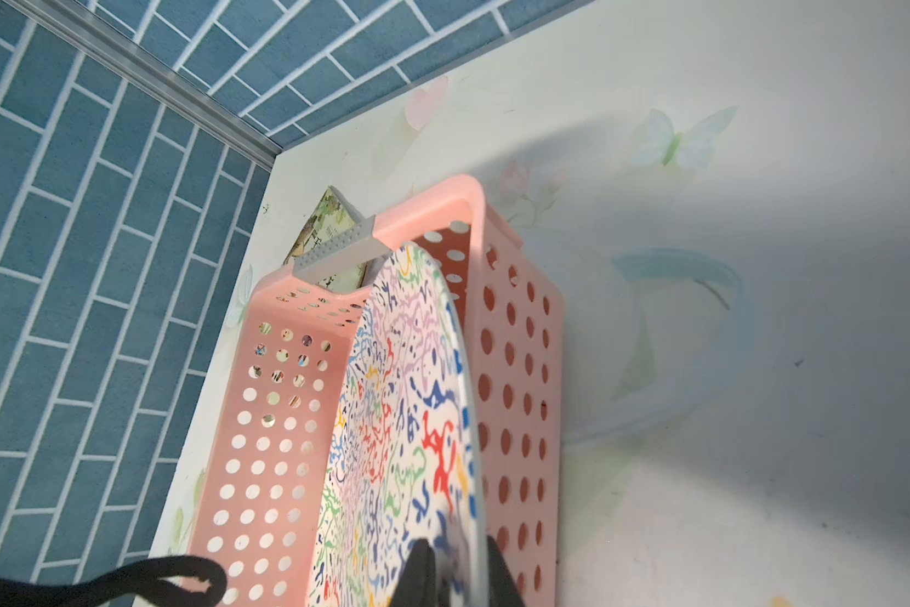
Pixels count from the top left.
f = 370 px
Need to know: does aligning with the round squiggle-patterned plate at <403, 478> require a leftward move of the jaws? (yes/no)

Yes.

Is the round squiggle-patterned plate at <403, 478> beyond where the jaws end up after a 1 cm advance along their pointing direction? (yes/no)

Yes.

